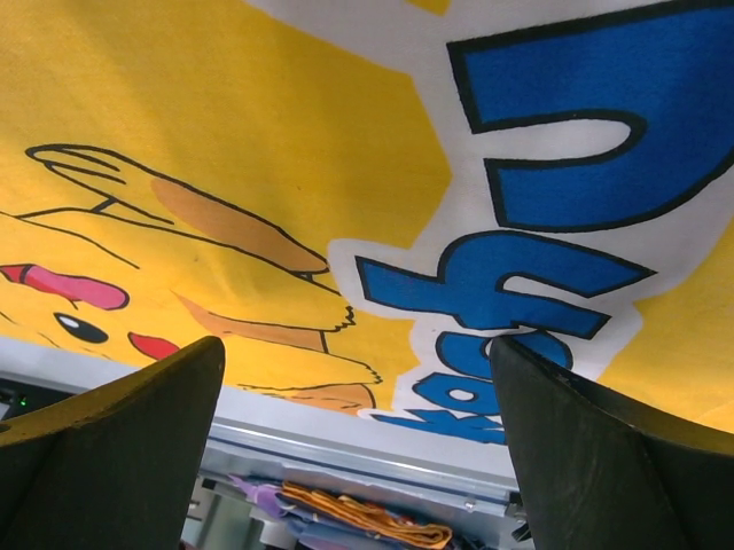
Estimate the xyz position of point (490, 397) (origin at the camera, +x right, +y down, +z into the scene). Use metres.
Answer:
(0.050, 0.048, 0.182)

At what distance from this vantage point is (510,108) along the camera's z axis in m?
0.072

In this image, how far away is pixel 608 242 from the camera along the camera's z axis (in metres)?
0.092

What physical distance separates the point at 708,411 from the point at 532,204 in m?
0.113

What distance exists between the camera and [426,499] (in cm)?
46.4

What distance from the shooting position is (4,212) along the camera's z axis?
143mm

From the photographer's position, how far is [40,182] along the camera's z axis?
123 mm

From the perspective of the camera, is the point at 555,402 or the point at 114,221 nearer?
the point at 555,402

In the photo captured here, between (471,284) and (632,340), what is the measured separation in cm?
4.7

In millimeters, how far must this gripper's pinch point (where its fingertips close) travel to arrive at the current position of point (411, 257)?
47

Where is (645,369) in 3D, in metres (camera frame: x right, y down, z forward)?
(0.082, 0.027, 0.132)

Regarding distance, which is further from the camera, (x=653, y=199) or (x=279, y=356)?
(x=279, y=356)

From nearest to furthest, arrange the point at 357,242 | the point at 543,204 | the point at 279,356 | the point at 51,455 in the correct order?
the point at 51,455 < the point at 543,204 < the point at 357,242 < the point at 279,356

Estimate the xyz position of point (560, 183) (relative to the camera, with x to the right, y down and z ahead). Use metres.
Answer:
(0.036, -0.018, 0.082)

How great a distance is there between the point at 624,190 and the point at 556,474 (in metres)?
0.063

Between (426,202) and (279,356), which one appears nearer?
(426,202)

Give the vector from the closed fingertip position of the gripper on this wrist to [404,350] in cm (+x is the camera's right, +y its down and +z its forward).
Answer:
(1.7, 0.5, 1.2)

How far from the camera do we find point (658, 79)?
0.063m

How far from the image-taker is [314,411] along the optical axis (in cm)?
29.7

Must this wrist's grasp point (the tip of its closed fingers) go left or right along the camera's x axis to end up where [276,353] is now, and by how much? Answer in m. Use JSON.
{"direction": "left", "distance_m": 0.035}

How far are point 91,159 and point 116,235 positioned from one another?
1.35 inches

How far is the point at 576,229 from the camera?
3.60 inches

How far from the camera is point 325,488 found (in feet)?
1.886

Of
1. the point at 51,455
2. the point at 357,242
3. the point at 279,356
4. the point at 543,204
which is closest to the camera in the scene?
the point at 51,455

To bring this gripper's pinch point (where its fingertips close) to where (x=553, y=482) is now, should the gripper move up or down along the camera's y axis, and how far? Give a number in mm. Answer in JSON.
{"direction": "down", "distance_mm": 26}

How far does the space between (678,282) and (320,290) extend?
0.301 ft

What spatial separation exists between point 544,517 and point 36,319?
0.257 meters
